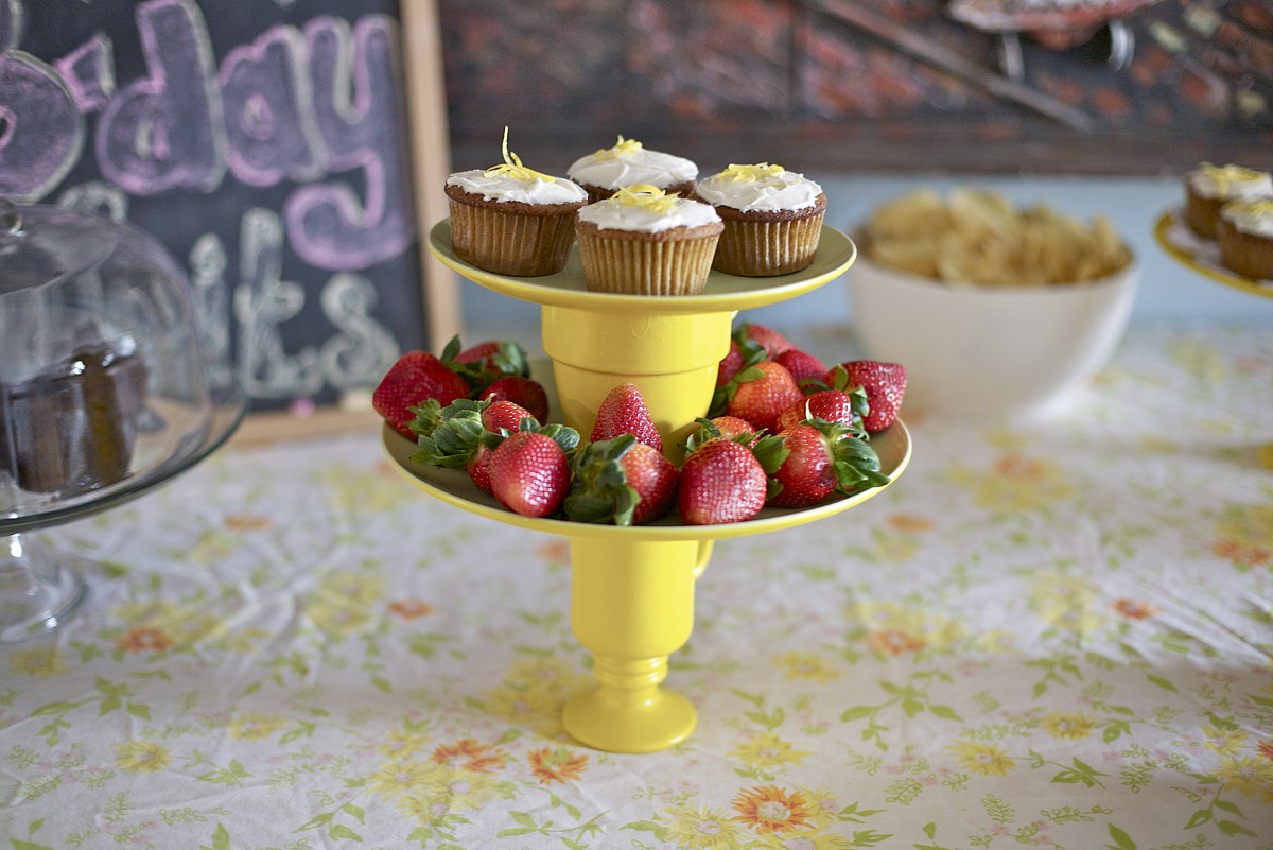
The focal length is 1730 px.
1. From end to end, how long is the yellow plate at edge located at (656, 530) (centimeters)? Number only.
23.1
2. Check whether the width of the yellow two-tier cake stand located at (666, 549) is under 20 centimetres. True or false?
false
3. What size is the white frosting swirl located at (648, 215) along its longest edge (centimeters)? Number only.
6.5
4. Report the longest visible dimension of the cupcake paper liner located at (645, 263). In centimeters, please. Number only.
6.1
